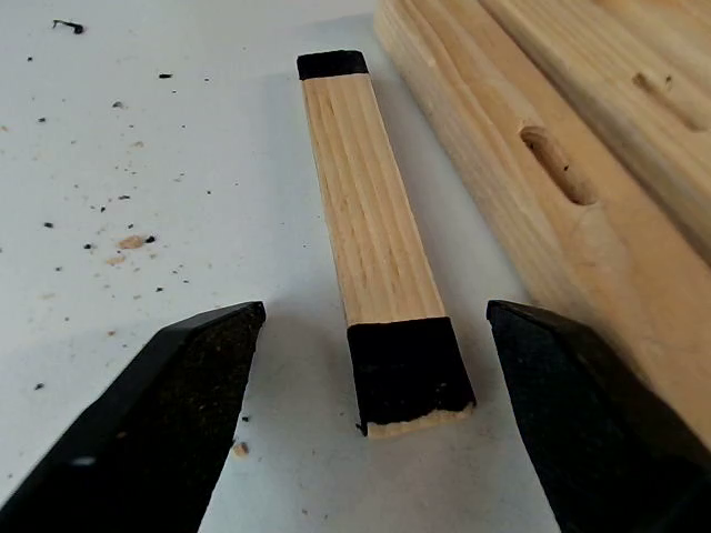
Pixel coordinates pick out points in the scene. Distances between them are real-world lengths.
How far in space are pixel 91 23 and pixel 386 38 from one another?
13.3 cm

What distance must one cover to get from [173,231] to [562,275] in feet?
0.397

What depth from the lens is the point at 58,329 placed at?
10.0 centimetres

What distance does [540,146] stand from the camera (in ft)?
0.359

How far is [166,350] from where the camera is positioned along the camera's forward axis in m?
0.064

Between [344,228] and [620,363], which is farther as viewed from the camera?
[344,228]

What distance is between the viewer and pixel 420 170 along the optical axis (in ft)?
0.433

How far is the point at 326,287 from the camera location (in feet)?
0.360

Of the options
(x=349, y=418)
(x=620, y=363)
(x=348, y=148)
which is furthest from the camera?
(x=348, y=148)

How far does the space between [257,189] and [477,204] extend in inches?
3.12

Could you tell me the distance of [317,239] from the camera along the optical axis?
11.6cm

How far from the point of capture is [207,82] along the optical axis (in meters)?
0.138

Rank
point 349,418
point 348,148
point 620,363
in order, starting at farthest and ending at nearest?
point 348,148 → point 349,418 → point 620,363

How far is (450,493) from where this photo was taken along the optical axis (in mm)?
86

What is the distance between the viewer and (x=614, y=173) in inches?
3.96

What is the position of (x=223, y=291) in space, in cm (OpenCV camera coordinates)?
(-4.6, 0.1, 10.7)

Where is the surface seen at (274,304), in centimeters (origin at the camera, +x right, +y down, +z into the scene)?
(-2.9, 0.5, 10.6)

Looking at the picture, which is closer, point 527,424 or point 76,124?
point 527,424

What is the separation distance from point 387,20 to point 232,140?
88 mm

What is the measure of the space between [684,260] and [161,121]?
17.8cm

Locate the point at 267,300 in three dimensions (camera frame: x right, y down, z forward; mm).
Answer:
(-32, 4, 107)
